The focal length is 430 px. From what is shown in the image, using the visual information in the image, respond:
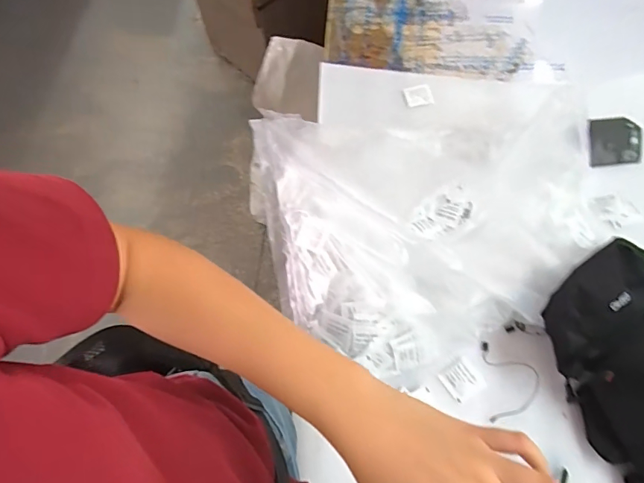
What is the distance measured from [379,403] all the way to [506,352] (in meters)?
0.328

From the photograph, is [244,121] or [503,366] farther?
[244,121]

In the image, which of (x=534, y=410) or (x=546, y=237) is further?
(x=546, y=237)

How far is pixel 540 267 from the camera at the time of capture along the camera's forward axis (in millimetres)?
485

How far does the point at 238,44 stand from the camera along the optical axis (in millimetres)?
1676

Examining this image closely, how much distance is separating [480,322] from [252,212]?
3.350ft

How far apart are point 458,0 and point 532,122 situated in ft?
1.264

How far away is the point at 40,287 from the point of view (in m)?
0.199

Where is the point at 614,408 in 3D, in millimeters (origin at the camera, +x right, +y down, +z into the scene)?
(308, 176, 450)

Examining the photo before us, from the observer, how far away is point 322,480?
46.9cm

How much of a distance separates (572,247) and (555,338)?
152 millimetres

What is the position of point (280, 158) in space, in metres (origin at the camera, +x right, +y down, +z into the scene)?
(-0.059, -0.118, 0.607)

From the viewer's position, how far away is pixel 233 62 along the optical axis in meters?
1.792

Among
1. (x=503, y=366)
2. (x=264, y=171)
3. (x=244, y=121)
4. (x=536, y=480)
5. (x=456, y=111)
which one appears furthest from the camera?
(x=244, y=121)

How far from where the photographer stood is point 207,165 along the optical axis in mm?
1558

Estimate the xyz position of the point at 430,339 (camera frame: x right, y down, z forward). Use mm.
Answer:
(125, 113, 492)

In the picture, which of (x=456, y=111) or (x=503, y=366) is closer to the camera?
(x=503, y=366)

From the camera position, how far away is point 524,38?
2.515 ft

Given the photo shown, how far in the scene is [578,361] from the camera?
0.446m

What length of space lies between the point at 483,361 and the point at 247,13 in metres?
1.407

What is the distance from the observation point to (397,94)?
690mm

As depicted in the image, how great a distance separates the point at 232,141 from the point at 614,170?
4.245 feet

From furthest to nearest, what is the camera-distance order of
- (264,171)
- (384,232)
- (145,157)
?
(145,157)
(264,171)
(384,232)
